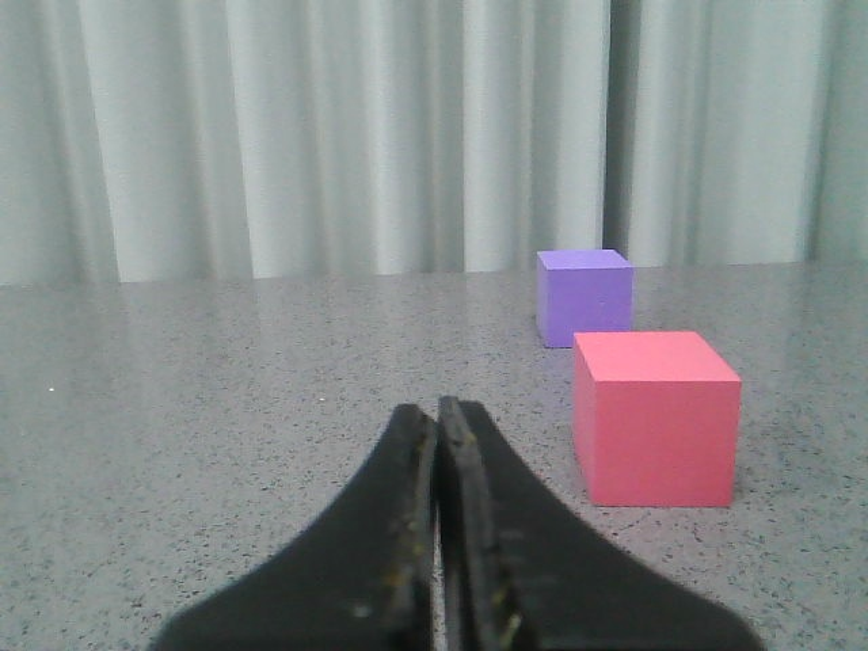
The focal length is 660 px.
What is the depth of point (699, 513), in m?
0.289
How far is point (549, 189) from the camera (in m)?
0.716
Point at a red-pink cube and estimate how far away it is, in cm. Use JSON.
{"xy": [655, 393], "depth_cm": 28.0}
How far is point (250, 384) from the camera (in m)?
0.444
